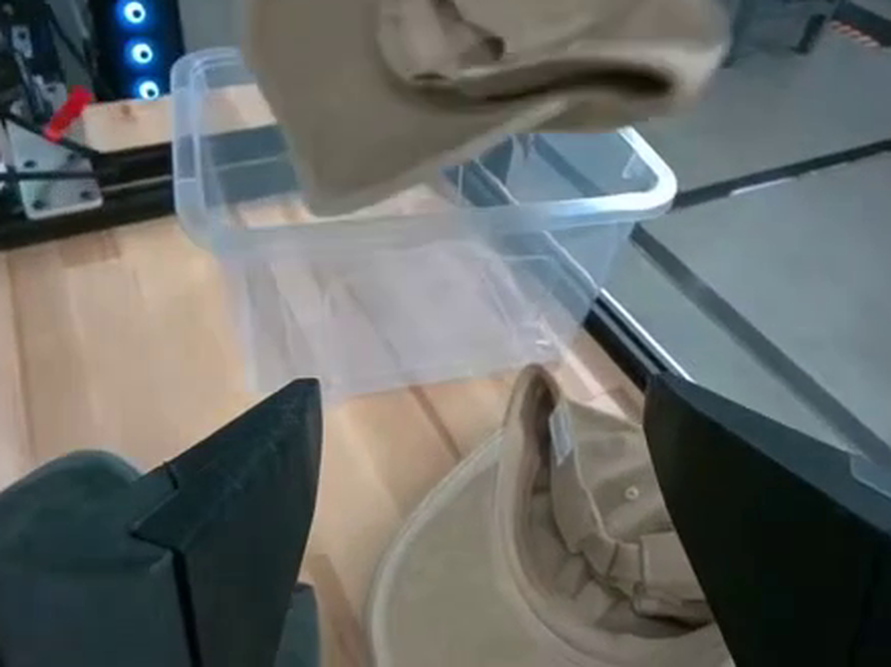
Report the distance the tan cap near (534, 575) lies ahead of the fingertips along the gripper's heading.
6.7 inches
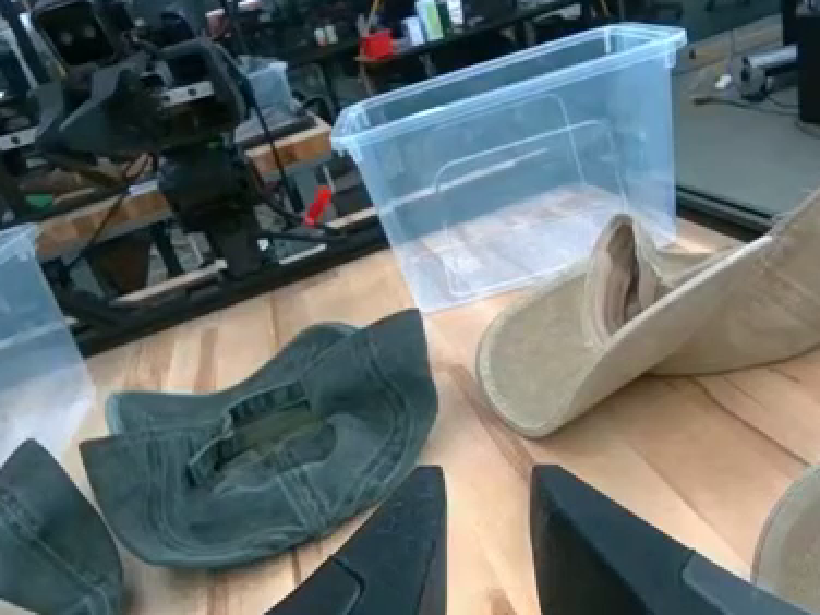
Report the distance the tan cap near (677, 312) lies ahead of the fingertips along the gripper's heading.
8.9 inches
